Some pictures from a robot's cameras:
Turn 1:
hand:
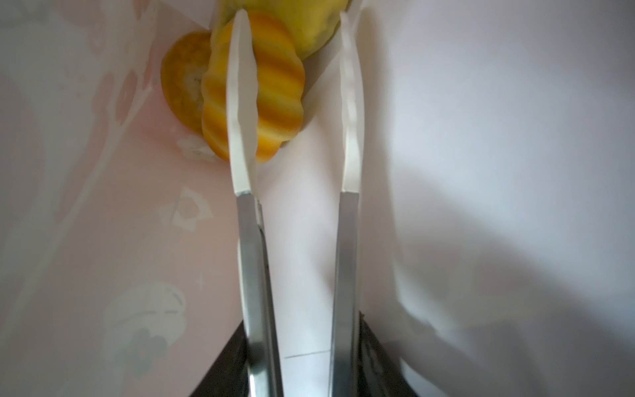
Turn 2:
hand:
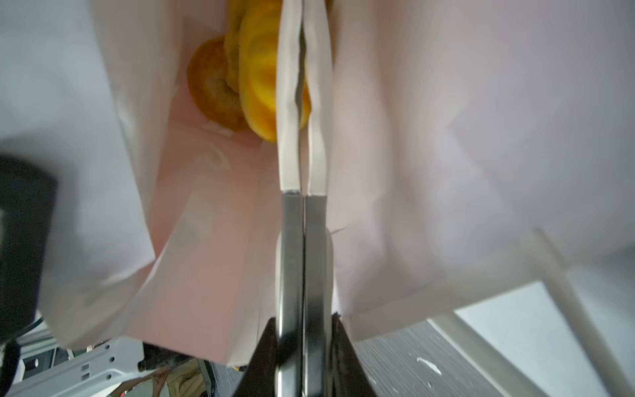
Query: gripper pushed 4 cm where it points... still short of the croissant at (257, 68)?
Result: yes
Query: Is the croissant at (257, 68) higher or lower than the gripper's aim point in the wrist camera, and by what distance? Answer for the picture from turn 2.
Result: up 9.3 cm
